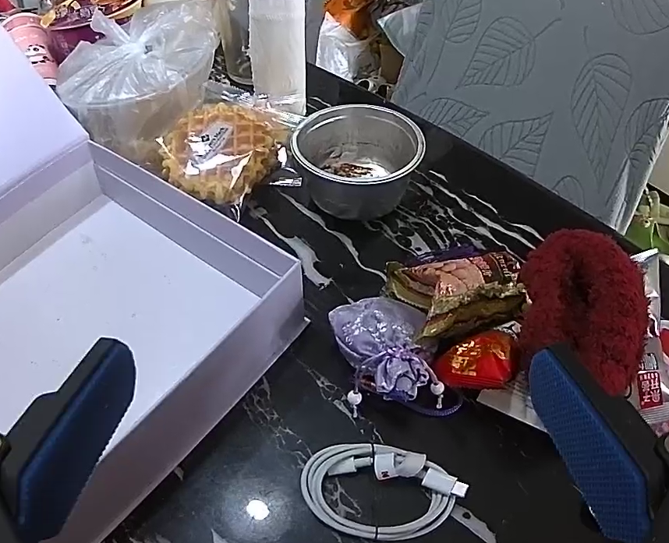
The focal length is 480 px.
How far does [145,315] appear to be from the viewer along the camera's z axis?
0.974ft

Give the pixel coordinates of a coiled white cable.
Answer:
(377, 488)

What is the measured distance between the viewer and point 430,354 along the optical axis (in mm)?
259

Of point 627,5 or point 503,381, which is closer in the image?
point 503,381

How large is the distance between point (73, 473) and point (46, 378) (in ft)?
0.744

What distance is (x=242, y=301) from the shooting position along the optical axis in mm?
307

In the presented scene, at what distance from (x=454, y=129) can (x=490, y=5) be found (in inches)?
7.43

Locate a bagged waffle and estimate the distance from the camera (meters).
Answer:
[217, 153], 0.345 meters

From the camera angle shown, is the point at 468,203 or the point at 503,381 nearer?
the point at 503,381

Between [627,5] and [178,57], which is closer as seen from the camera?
[178,57]

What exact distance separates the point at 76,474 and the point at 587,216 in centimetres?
40.5

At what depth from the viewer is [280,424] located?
0.841 feet

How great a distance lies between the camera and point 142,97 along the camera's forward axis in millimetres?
328

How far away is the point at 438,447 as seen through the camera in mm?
247

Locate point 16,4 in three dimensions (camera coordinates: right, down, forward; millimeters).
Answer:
(-679, -538, 727)

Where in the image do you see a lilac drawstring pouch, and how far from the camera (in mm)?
[385,347], 246 mm

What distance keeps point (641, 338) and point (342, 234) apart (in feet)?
0.720

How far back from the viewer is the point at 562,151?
55.8 cm

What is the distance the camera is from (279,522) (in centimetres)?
22.0

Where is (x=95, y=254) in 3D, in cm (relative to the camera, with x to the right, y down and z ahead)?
(-17.9, -0.8, 32.8)

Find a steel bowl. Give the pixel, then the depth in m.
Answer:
(358, 160), 0.383 m
